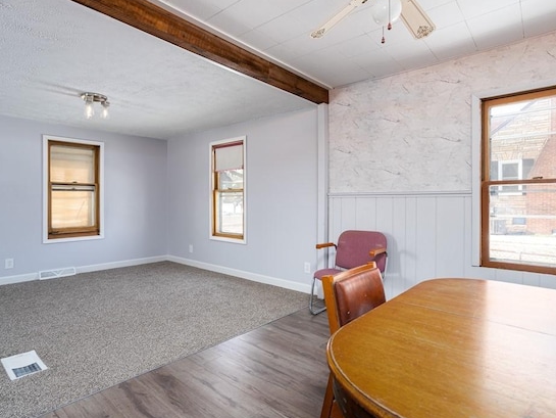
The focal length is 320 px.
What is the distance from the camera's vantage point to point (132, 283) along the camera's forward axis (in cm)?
435

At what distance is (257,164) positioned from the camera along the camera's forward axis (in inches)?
179

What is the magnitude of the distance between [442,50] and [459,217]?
56.5 inches

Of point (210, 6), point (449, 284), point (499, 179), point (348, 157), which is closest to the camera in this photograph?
point (449, 284)

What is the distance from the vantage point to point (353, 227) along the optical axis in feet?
11.7

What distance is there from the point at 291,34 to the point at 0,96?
3.40 meters

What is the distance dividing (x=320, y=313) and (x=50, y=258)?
4059 millimetres

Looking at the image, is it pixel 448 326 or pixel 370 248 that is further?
pixel 370 248

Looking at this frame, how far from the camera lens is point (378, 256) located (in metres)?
3.09

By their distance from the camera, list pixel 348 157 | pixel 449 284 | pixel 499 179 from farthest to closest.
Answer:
pixel 348 157
pixel 499 179
pixel 449 284

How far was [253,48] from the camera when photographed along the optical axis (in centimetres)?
262

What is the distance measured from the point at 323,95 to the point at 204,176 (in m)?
2.58

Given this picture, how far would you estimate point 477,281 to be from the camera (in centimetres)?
174

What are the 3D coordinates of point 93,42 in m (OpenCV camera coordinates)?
(-1.39, -1.25, 2.36)

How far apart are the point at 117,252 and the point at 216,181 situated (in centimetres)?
211

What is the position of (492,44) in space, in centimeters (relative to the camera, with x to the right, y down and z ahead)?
(173, -133, 262)

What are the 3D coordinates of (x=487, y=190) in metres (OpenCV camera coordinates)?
(1.81, -0.16, 2.82)

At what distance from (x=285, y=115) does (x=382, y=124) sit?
139 centimetres

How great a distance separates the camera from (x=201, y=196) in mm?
5417

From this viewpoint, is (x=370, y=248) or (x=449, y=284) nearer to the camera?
(x=449, y=284)

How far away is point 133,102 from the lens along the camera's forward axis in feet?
12.4

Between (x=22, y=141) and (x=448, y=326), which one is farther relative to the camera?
(x=22, y=141)

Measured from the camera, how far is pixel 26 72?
2.86 m
